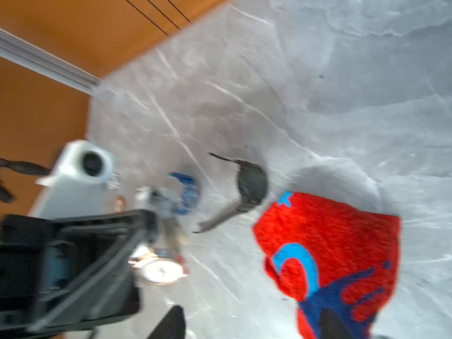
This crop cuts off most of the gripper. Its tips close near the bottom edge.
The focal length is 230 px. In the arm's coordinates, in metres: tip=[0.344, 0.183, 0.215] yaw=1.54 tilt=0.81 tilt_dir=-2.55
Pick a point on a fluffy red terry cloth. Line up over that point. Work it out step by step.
Fluffy red terry cloth: pixel (329, 245)
Spot straight below the gripper: (332, 275)
Gap right in the image ≈ -0.004 m
Gap up in the image ≈ 0.023 m
Image right, in the arm's axes = (cos(yaw), sin(yaw)) = (cos(1.54), sin(1.54)) = (0.031, 1.000)
Image up, in the arm's axes = (-sin(yaw), cos(yaw)) = (-1.000, 0.031)
Move = gap right × image right + gap up × image up = -0.004 × (0.031, 1.000) + 0.023 × (-1.000, 0.031) = (-0.023, -0.003) m
New position = tip + move = (0.344, 0.183) + (-0.023, -0.003) = (0.321, 0.180) m
Distance to move = √((-0.023)² + (-0.003)²) = 0.023 m
Lined up to begin with (within 0.02 m)? 0.023 ≥ 0.02, so no
